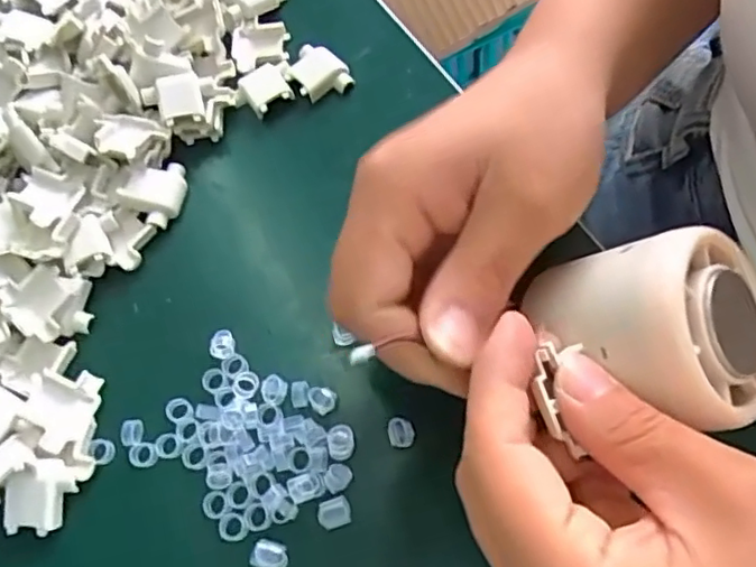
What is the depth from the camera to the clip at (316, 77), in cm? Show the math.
Edge pixels: (304, 44), (352, 84)
Real size across the view ≈ 2.8 cm
Size in the image = √((352 - 304)² + (84 - 44)²) = 62 px
Focal length ≈ 670 px
Distance from the camera = focal length × real size / size in the image = 670 × 2.8 / 62 = 30.3 cm
